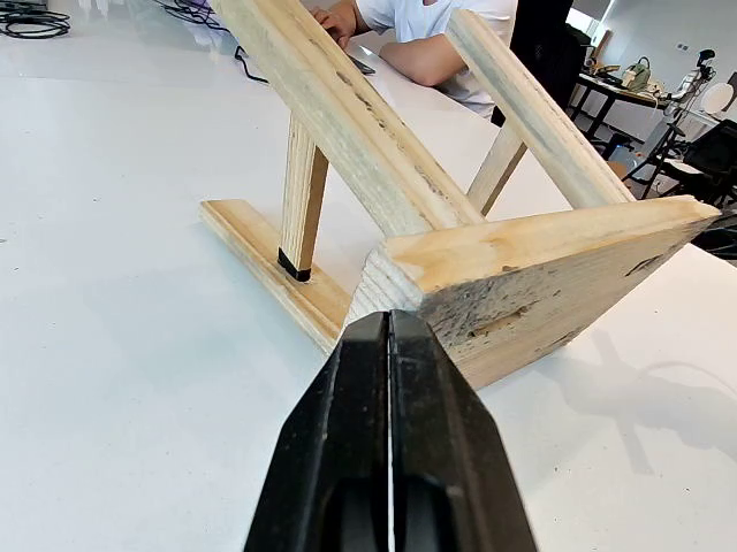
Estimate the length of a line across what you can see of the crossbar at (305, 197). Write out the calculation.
Actual size ~ 2.2 cm
Endpoints: (283, 196), (322, 199)
Size in the image = sqrt((322 - 283)**2 + (199 - 196)**2) = 39 px
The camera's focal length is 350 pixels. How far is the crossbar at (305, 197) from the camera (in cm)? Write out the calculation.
Distance = focal length * actual size / size in the image = 350 * 2.2 / 39 = 19.7 cm
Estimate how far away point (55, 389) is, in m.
0.16
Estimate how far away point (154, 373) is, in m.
0.18
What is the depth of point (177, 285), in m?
0.23
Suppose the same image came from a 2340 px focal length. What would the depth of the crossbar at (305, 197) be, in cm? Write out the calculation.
Distance = focal length * actual size / size in the image = 2340 * 2.2 / 39 = 132.0 cm
